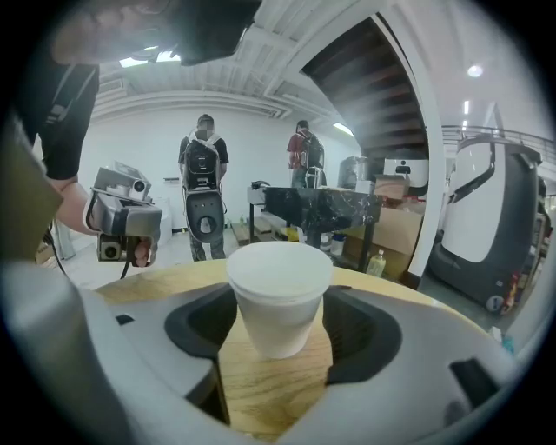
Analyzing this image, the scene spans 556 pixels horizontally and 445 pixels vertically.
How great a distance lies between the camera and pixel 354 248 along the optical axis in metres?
1.046

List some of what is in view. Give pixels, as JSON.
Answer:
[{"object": "round wooden table", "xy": [271, 395]}, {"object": "white foam cup", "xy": [279, 287]}]

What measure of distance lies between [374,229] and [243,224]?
2271 millimetres

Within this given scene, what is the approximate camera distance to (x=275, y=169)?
9.591 ft

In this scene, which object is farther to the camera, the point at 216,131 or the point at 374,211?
the point at 216,131

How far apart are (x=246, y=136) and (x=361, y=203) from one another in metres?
2.801

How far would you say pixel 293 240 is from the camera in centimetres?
120.8

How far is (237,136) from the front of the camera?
2413 millimetres

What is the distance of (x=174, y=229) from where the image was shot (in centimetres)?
226.6

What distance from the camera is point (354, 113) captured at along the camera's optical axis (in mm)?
1622

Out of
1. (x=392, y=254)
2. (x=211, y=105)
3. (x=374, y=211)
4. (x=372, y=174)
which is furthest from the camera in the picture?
(x=211, y=105)

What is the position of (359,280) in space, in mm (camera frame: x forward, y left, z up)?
(178, -129, -94)

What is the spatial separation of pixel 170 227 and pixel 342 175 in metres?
3.077

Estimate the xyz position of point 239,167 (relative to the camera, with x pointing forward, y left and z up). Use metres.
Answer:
(2.577, 0.779, 1.107)

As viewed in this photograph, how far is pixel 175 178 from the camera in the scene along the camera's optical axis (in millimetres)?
2075

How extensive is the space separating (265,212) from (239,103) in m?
2.402

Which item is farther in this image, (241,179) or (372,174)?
(241,179)

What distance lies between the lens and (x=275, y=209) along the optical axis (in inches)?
26.92
